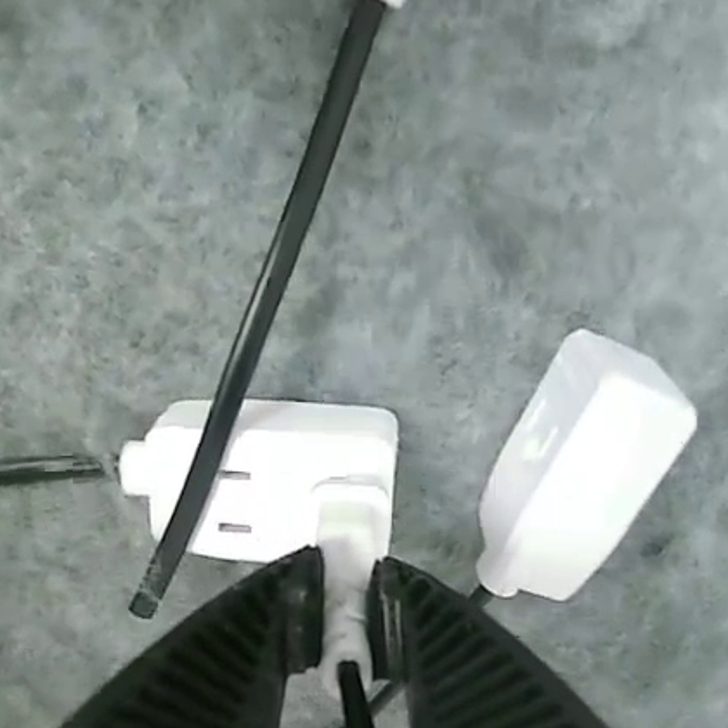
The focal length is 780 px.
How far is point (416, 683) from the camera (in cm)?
9.6
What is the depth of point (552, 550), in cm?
15.9
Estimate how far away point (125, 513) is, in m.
0.178
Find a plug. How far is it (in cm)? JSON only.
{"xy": [604, 429], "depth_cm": 14.6}
